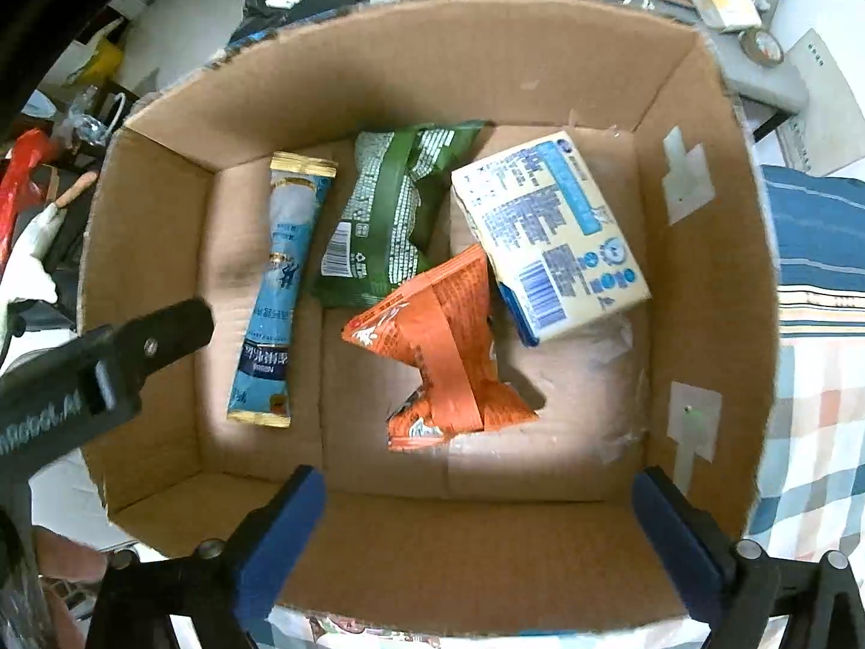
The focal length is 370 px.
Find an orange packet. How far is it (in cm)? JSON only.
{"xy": [445, 352], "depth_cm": 15.1}
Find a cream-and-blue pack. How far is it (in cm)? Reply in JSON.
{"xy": [553, 238], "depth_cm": 15.3}
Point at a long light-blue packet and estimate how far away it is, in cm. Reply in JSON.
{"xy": [280, 292], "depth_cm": 18.8}
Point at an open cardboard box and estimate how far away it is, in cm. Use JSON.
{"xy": [421, 70], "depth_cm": 14.4}
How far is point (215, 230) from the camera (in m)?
0.211
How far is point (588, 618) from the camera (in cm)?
10.8
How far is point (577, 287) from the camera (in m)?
0.155
